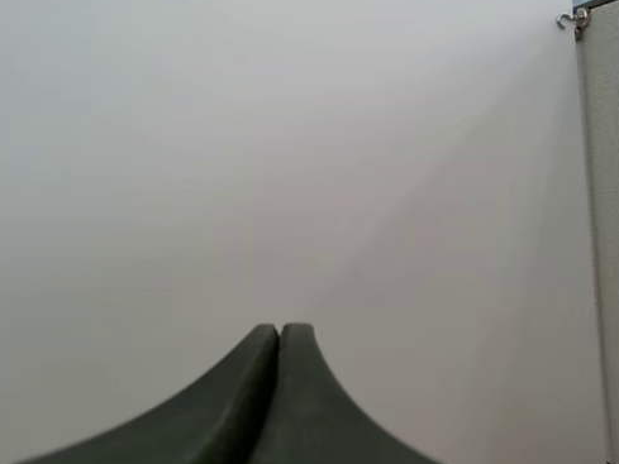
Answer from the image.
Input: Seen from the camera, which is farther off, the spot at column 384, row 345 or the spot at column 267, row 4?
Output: The spot at column 384, row 345
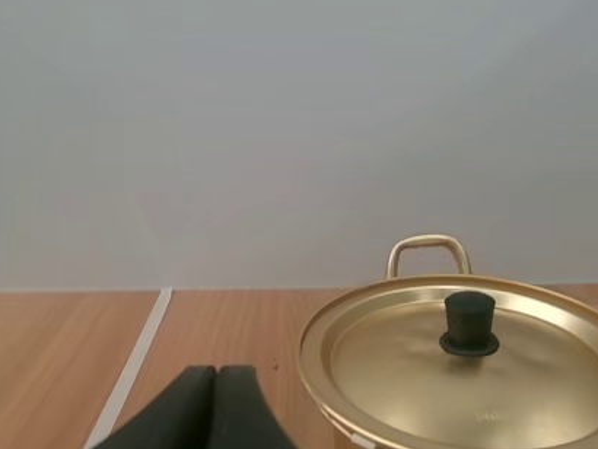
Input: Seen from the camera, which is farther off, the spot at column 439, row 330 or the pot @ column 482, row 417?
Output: The spot at column 439, row 330
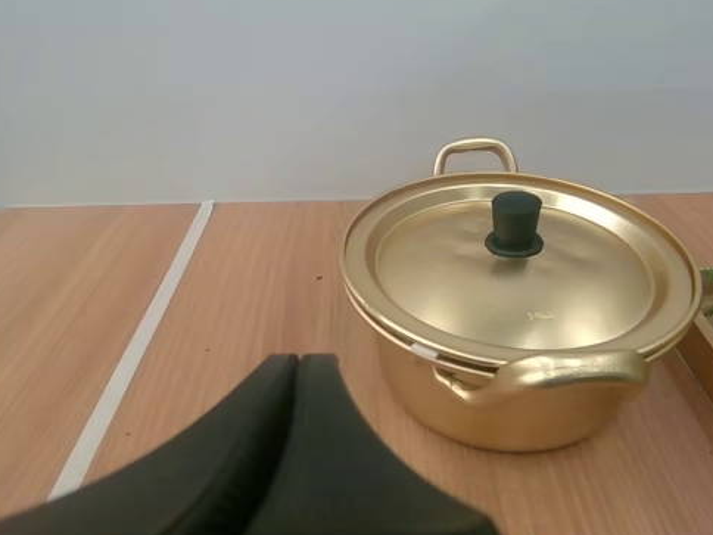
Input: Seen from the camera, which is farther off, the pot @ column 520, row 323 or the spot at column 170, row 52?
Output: The spot at column 170, row 52
